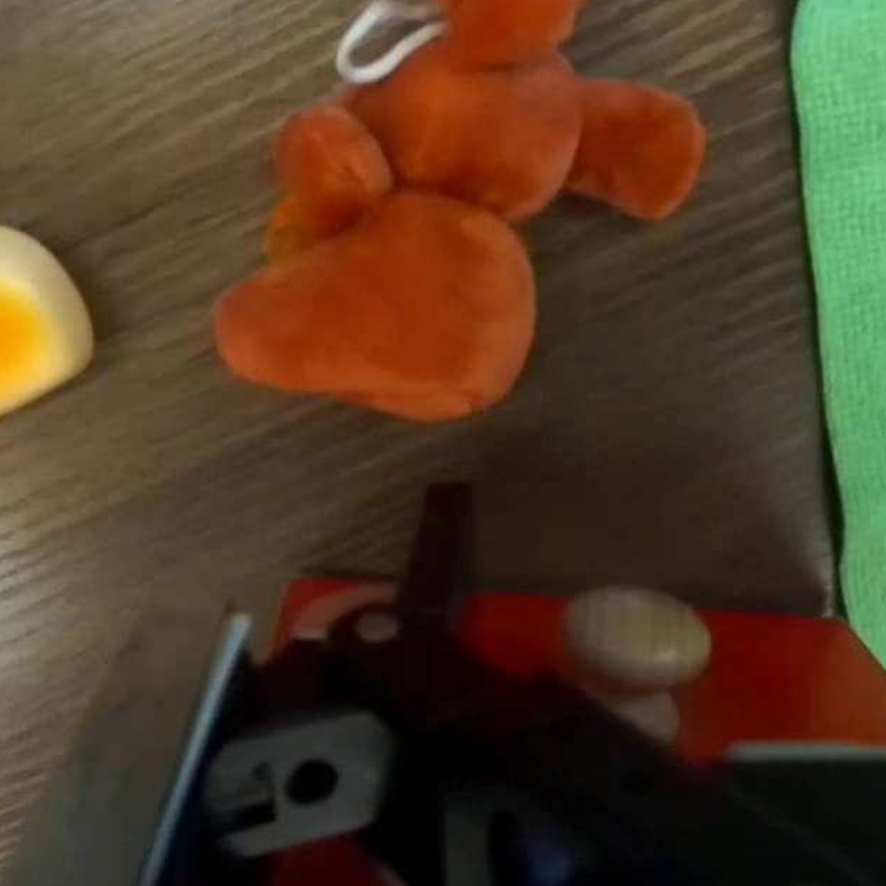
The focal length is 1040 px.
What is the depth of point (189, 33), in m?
0.18
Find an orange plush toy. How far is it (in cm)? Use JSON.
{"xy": [380, 319], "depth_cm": 15.8}
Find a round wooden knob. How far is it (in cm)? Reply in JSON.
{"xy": [639, 642], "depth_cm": 18.0}
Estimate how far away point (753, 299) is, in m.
0.20
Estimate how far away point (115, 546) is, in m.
0.21
